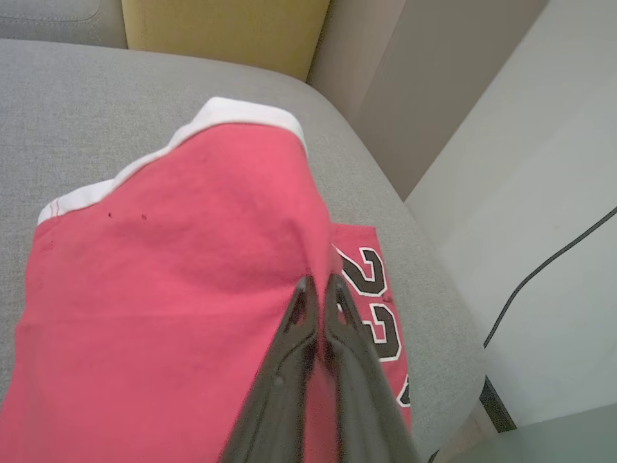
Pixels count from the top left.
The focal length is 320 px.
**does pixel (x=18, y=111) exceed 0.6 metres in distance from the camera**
No

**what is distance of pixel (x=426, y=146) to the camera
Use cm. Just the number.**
63.6

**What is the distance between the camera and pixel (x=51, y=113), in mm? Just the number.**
308

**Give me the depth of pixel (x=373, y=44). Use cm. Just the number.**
48.0

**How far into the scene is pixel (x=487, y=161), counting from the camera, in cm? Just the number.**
61.4

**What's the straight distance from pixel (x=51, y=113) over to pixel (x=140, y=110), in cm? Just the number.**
8.0

